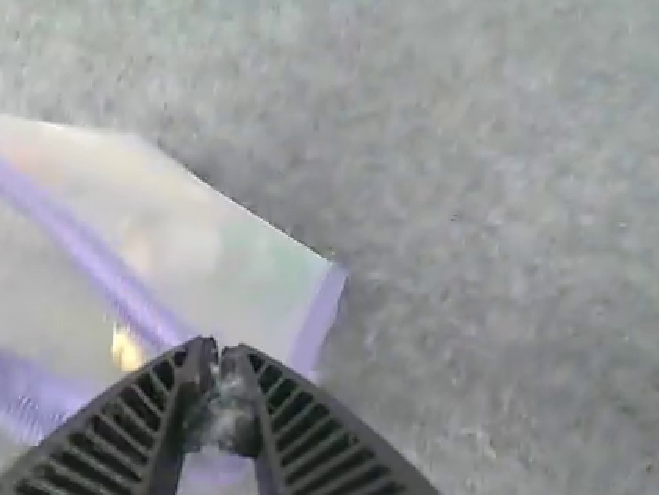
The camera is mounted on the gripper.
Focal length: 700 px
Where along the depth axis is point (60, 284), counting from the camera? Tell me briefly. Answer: I'd estimate 32.5 centimeters.
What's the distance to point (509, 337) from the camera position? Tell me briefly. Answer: Estimated at 33.7 centimeters.
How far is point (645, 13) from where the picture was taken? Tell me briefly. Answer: 41.3 centimeters or so.
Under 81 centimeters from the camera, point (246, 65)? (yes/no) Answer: yes
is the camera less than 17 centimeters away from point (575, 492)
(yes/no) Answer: no
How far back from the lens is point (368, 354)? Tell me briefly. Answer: 32.7 centimeters from the camera.
